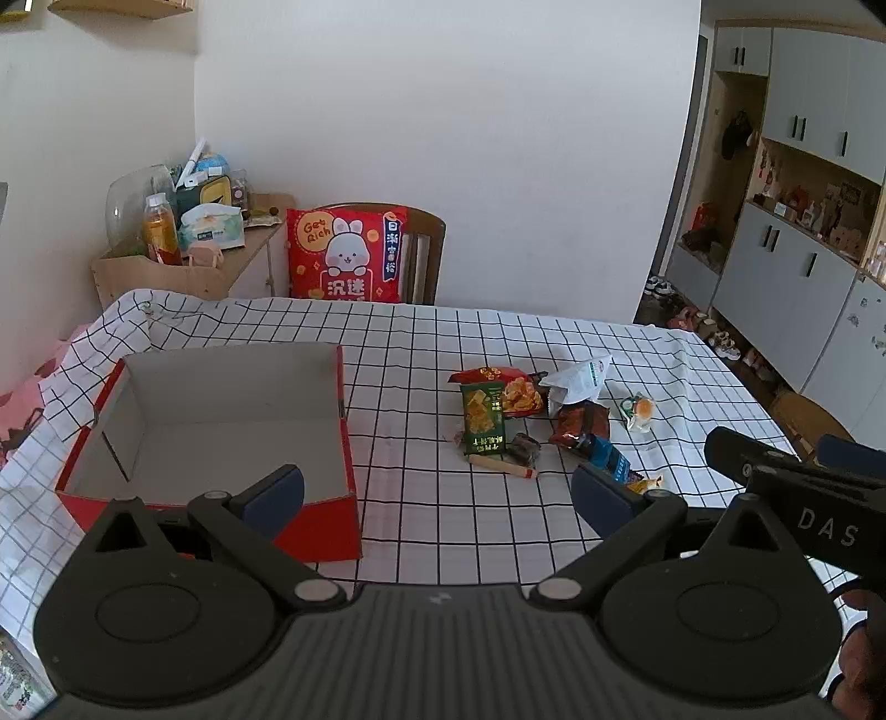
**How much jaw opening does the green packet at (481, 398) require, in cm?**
4.5 centimetres

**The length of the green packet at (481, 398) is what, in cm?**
8.2 centimetres

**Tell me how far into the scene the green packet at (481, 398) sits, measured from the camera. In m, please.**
0.471 metres

